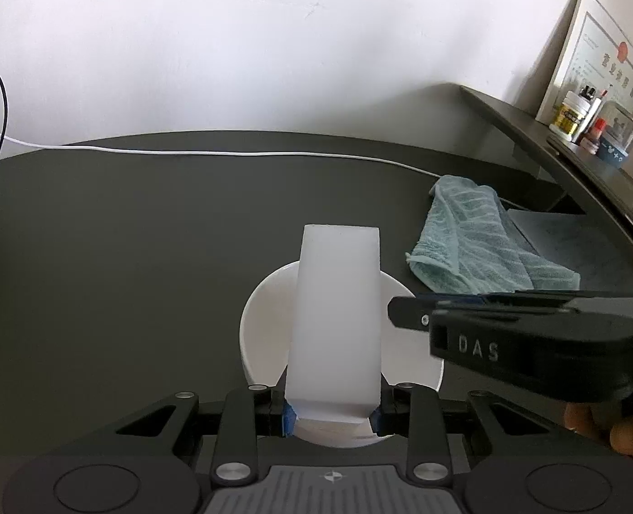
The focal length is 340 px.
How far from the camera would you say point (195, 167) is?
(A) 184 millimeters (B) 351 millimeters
B
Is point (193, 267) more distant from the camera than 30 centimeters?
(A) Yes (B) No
B
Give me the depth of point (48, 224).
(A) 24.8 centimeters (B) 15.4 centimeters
A
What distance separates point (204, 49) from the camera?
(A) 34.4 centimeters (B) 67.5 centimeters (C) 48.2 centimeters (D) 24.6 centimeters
A
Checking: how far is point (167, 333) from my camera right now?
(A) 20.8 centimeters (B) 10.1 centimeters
A
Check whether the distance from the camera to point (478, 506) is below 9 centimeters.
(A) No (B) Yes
B
